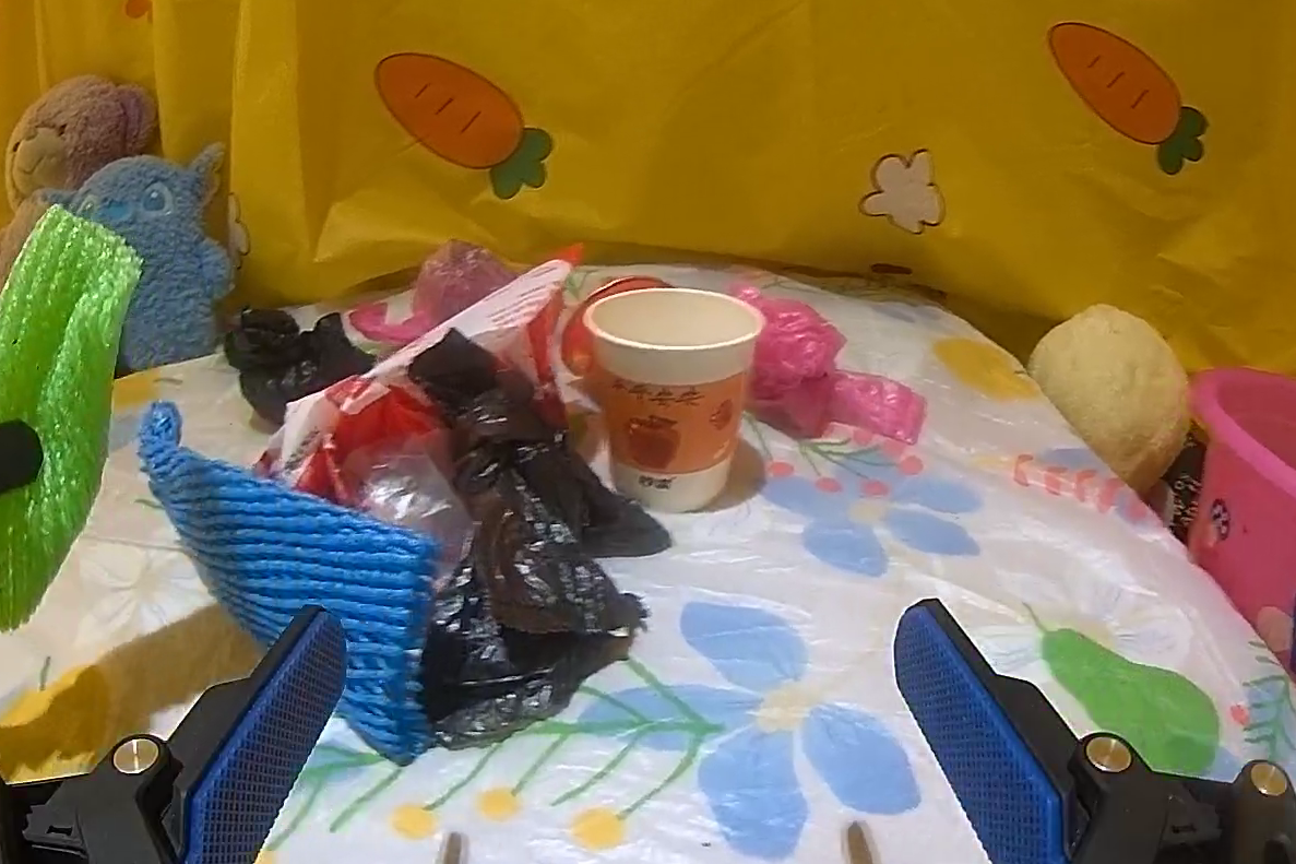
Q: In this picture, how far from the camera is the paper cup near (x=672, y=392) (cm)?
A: 25.4 cm
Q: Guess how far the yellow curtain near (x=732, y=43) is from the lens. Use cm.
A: 38.2 cm
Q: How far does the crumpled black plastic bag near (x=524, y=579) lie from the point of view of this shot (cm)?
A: 20.8 cm
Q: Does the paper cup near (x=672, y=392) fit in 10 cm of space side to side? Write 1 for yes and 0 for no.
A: 1
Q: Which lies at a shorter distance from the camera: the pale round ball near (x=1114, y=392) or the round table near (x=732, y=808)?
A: the round table
